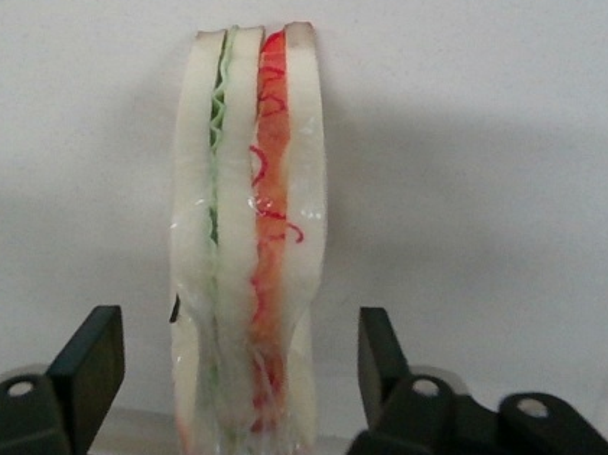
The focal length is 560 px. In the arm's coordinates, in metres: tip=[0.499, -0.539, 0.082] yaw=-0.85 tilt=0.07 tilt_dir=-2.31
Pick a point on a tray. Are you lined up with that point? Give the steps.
Tray: pixel (533, 75)
Spot straight below the gripper: (244, 327)
Gap right in the image ≈ 0.115 m
Gap up in the image ≈ 0.063 m
Image right, in the arm's axes = (cos(yaw), sin(yaw)) = (cos(-0.85), sin(-0.85)) = (0.660, -0.751)
Image up, in the arm's axes = (-sin(yaw), cos(yaw)) = (0.751, 0.660)
Move = gap right × image right + gap up × image up = 0.115 × (0.660, -0.751) + 0.063 × (0.751, 0.660) = (0.123, -0.045) m
New position = tip + move = (0.499, -0.539) + (0.123, -0.045) = (0.622, -0.584) m
Length of the move = √(0.123² + (-0.045)²) = 0.131 m
Lined up (within 0.02 m)? 0.131 ≥ 0.02, so no
